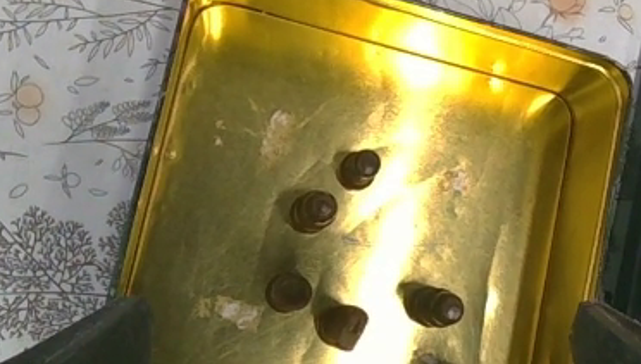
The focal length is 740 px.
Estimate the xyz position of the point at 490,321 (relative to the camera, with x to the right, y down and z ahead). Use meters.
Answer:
(0.072, 0.059, 0.305)

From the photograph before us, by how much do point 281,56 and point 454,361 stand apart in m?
0.144

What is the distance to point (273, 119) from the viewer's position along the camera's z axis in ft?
0.999

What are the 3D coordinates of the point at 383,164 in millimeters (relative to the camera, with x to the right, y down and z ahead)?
(27, -7, 307)

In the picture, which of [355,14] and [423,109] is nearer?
[355,14]

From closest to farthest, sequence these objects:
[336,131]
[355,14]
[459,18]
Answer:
[459,18] → [355,14] → [336,131]

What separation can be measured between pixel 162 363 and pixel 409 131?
5.32 inches

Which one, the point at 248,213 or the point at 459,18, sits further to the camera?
the point at 248,213

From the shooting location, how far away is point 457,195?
1.017ft

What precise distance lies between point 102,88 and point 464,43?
143 millimetres

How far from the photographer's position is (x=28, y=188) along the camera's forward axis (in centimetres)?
29.2

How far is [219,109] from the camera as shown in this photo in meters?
0.302

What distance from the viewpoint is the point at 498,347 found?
0.304 m

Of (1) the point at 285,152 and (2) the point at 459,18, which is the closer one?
(2) the point at 459,18

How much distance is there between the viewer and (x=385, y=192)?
0.306 meters

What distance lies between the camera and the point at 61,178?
294 millimetres

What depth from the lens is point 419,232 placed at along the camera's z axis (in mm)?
306

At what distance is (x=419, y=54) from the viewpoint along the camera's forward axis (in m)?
0.301

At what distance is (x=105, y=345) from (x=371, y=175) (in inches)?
6.89

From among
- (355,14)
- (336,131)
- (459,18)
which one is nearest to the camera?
(459,18)

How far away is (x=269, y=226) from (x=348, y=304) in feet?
0.158

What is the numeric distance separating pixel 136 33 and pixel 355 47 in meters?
0.088

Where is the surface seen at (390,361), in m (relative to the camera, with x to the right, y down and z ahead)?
(0.029, 0.073, 0.296)
